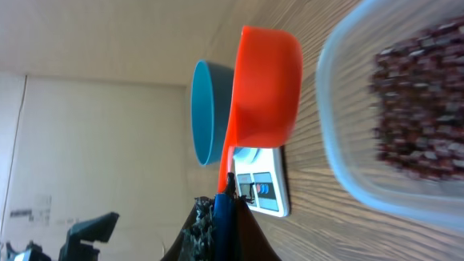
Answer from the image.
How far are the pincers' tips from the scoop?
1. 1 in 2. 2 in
2. 2 in
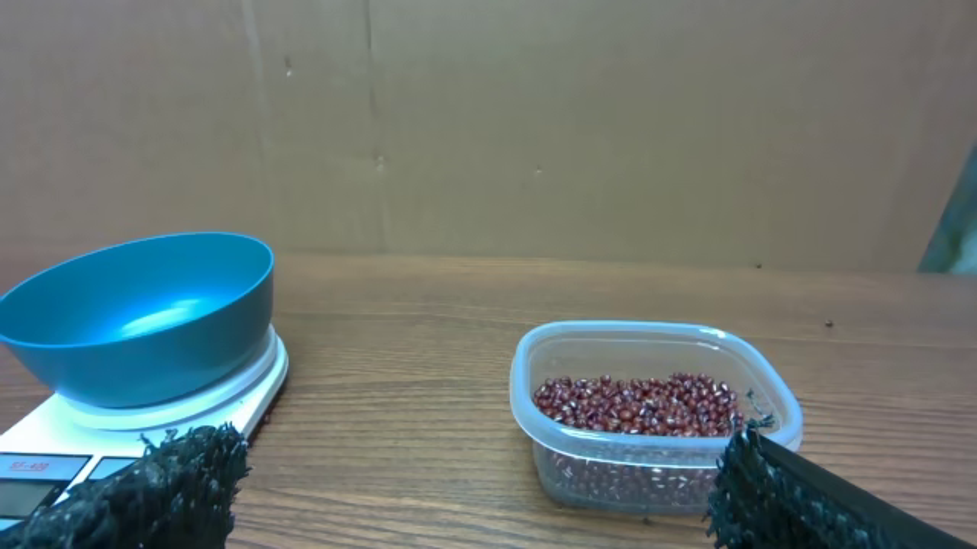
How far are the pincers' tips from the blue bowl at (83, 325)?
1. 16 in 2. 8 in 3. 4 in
1. 16 in
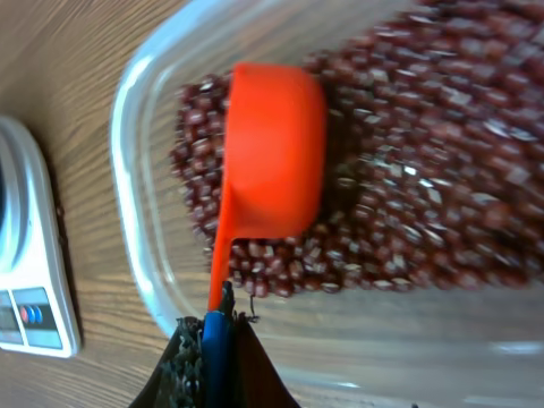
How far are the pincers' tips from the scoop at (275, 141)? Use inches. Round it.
2 in.
